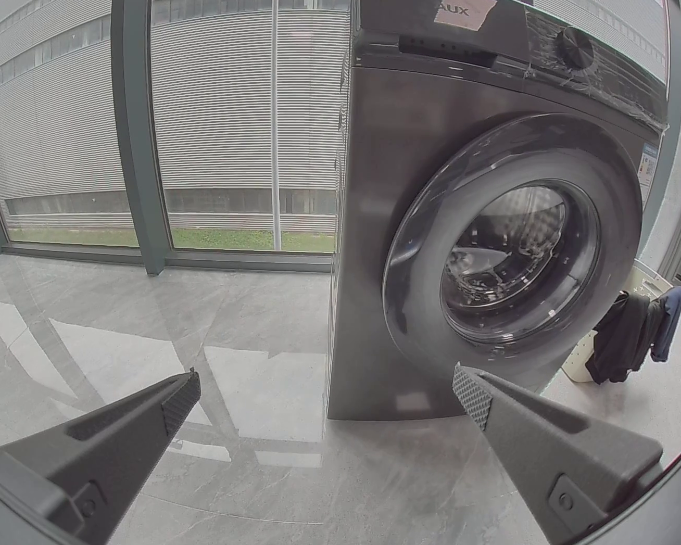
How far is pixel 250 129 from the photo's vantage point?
913 mm

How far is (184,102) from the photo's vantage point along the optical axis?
82.7cm

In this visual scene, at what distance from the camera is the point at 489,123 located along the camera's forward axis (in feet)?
0.91

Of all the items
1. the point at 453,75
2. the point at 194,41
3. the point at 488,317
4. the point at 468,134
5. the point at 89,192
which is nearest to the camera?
the point at 453,75

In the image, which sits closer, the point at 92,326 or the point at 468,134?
the point at 468,134

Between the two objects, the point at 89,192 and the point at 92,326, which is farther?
the point at 89,192

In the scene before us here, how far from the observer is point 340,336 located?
0.46 meters

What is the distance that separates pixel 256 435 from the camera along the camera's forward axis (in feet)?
1.91

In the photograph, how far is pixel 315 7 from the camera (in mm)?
675

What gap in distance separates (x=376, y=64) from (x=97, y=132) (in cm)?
131.1

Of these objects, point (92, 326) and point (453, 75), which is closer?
point (453, 75)

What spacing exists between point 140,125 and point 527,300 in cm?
134.3

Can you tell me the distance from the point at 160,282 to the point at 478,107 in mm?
1246

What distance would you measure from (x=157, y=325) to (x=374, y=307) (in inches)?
32.02

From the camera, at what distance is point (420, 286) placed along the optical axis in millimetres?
372

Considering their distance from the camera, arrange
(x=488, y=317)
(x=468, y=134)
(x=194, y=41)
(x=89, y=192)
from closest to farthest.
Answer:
(x=468, y=134) < (x=488, y=317) < (x=194, y=41) < (x=89, y=192)

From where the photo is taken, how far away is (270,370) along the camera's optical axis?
0.75 m

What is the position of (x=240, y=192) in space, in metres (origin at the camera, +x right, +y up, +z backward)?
(-0.418, 0.330, -1.049)

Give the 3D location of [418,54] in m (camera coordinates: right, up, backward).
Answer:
(0.091, 0.235, -0.235)

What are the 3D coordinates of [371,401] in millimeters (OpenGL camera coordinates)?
(71, -282, -573)

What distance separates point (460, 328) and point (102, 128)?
147.7 cm

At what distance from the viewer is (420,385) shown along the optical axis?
0.55 m

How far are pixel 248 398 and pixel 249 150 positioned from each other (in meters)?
0.87
